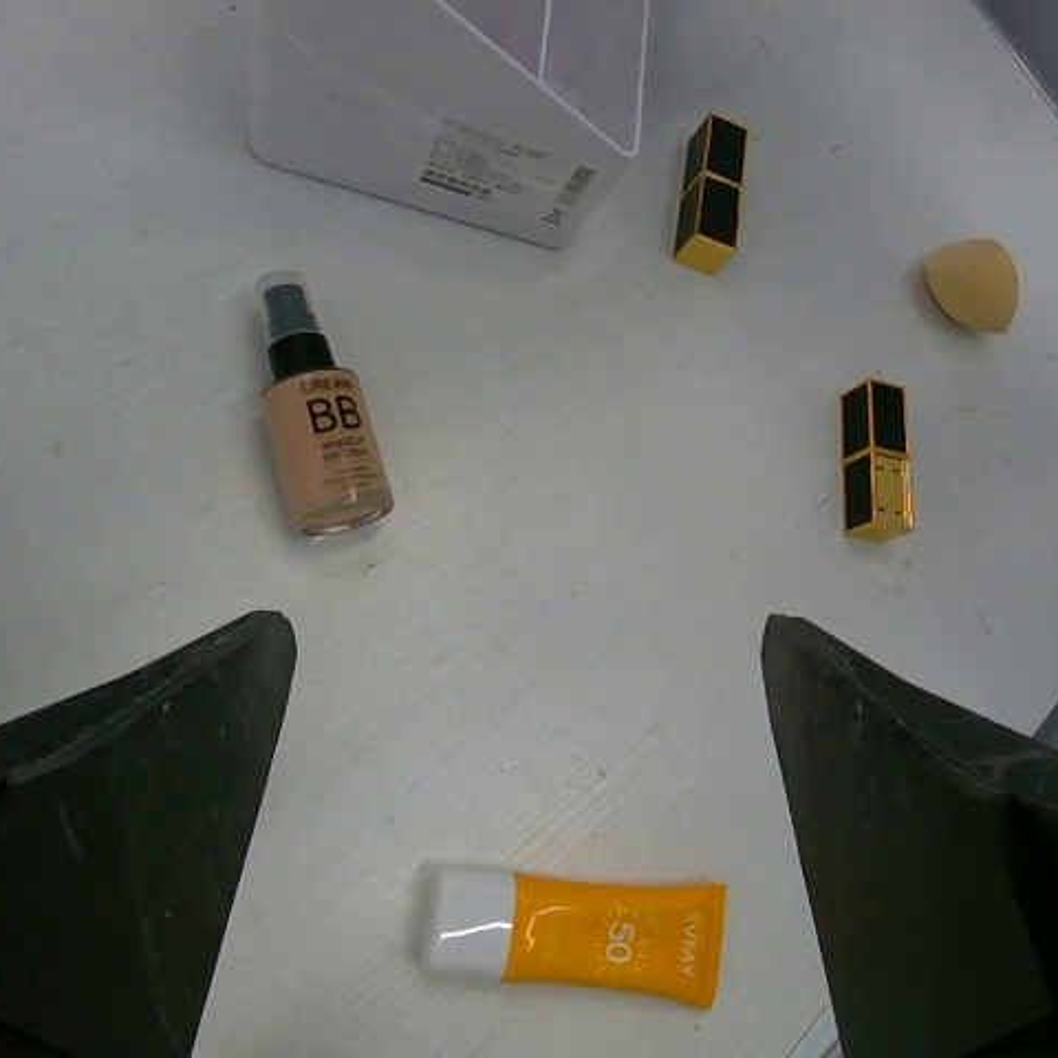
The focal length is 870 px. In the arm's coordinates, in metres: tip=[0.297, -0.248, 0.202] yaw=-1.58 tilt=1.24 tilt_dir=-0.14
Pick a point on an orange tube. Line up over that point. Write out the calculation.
Orange tube: at (571, 935)
Spot straight below the gripper: (357, 734)
Gap right in the image ~ 0.078 m
Gap up in the image ~ -0.067 m
Image right, in the arm's axes = (cos(yaw), sin(yaw)) = (cos(-1.58), sin(-1.58)) = (-0.009, -1.000)
Image up, in the arm's axes = (-sin(yaw), cos(yaw)) = (1.000, -0.009)
Move = gap right * image right + gap up * image up = 0.078 * (-0.009, -1.000) + (-0.067) * (1.000, -0.009) = (-0.068, -0.077) m
Goal = tip + move = (0.297, -0.248) + (-0.068, -0.077) = (0.229, -0.325) m
Length of the move = sqrt((-0.068)**2 + (-0.077)**2) = 0.103 m
Lined up already (within 0.02 m)? 0.103 >= 0.02, so no
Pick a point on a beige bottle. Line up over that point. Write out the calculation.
Beige bottle: at (322, 444)
Spot straight below the gripper: (357, 734)
Gap right in the image ~ -0.025 m
Gap up in the image ~ 0.094 m
Image right, in the arm's axes = (cos(yaw), sin(yaw)) = (cos(-1.58), sin(-1.58)) = (-0.009, -1.000)
Image up, in the arm's axes = (-sin(yaw), cos(yaw)) = (1.000, -0.009)
Move = gap right * image right + gap up * image up = -0.025 * (-0.009, -1.000) + 0.094 * (1.000, -0.009) = (0.094, 0.024) m
Goal = tip + move = (0.297, -0.248) + (0.094, 0.024) = (0.391, -0.224) m
Length of the move = sqrt(0.094**2 + 0.024**2) = 0.097 m
Lined up already (within 0.02 m)? 0.097 >= 0.02, so no
